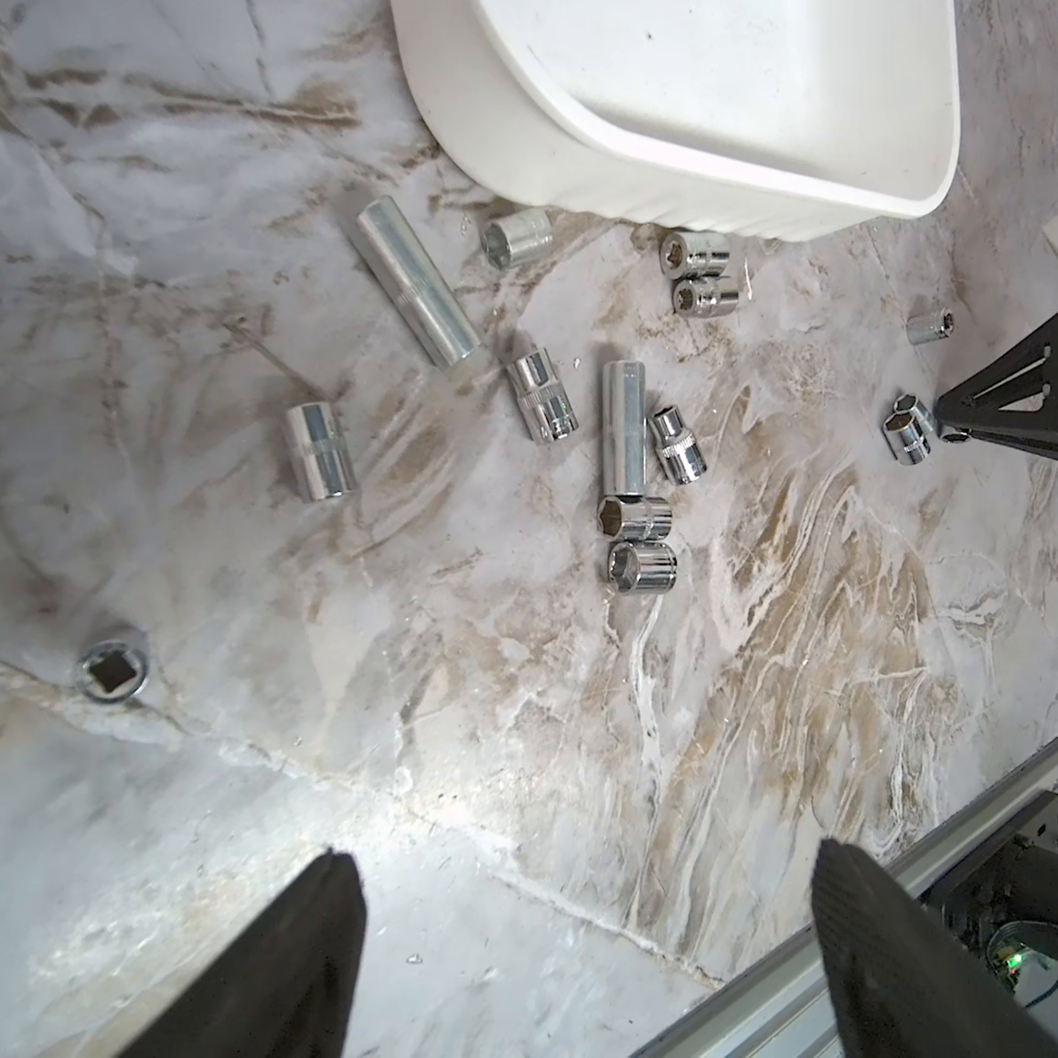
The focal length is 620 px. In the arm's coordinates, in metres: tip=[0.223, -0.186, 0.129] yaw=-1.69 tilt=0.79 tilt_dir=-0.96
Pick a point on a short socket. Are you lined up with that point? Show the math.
Short socket: at (676, 443)
Going straight down, the gripper lands at: (362, 717)
Gap right in the image ≈ 0.116 m
Gap up in the image ≈ 0.087 m
Image right, in the arm's axes = (cos(yaw), sin(yaw)) = (cos(-1.69), sin(-1.69)) = (-0.119, -0.993)
Image up, in the arm's axes = (-sin(yaw), cos(yaw)) = (0.993, -0.119)
Move = gap right × image right + gap up × image up = 0.116 × (-0.119, -0.993) + 0.087 × (0.993, -0.119) = (0.073, -0.126) m
Goal = tip + move = (0.223, -0.186) + (0.073, -0.126) = (0.296, -0.312) m
Distance to move = √(0.073² + (-0.126)²) = 0.146 m
Lined up (within 0.02 m)? 0.146 ≥ 0.02, so no
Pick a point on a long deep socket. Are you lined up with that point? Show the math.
Long deep socket: at (383, 237)
Going straight down, the gripper lands at: (362, 717)
Gap right in the image ≈ 0.000 m
Gap up in the image ≈ 0.133 m
Image right, in the arm's axes = (cos(yaw), sin(yaw)) = (cos(-1.69), sin(-1.69)) = (-0.119, -0.993)
Image up, in the arm's axes = (-sin(yaw), cos(yaw)) = (0.993, -0.119)
Move = gap right × image right + gap up × image up = 0.000 × (-0.119, -0.993) + 0.133 × (0.993, -0.119) = (0.132, -0.016) m
Goal = tip + move = (0.223, -0.186) + (0.132, -0.016) = (0.355, -0.202) m
Distance to move = √(0.132² + (-0.016)²) = 0.133 m
Lined up (within 0.02 m)? 0.133 ≥ 0.02, so no
